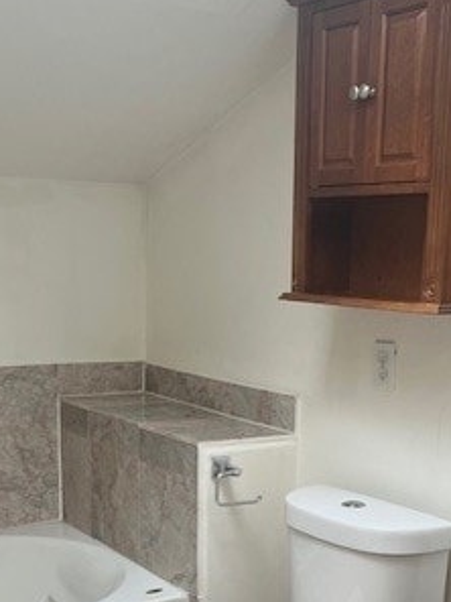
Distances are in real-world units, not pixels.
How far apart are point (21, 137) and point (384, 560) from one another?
166 cm

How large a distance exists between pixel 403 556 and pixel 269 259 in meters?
1.02

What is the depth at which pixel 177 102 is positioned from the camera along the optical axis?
2842mm

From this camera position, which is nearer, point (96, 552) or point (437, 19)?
point (437, 19)

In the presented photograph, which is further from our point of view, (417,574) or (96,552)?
(96,552)

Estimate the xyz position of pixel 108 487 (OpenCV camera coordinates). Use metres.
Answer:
(-0.37, 0.59, 2.98)

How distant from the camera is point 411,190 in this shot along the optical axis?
2.04 metres

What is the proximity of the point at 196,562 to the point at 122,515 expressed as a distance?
0.46 m

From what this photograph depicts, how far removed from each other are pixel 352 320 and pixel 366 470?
0.39 metres

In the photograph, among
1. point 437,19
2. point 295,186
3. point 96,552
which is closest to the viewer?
point 437,19

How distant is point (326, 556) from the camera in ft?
7.12

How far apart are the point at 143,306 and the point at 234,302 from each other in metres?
0.61

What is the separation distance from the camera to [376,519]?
2135 millimetres

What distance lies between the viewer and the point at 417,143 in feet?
6.62

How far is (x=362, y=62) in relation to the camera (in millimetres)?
2153

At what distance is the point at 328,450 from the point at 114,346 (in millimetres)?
1090

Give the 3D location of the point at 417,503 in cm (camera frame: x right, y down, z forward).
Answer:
(48, 50, 228)

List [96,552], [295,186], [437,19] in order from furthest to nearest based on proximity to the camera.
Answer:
[96,552] → [295,186] → [437,19]

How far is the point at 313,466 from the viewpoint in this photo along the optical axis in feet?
8.59

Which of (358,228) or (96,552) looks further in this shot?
(96,552)

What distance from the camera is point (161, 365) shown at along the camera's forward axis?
3.34 m

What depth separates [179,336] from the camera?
3.23 meters

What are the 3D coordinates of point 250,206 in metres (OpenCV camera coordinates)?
(0.08, -0.27, 2.83)
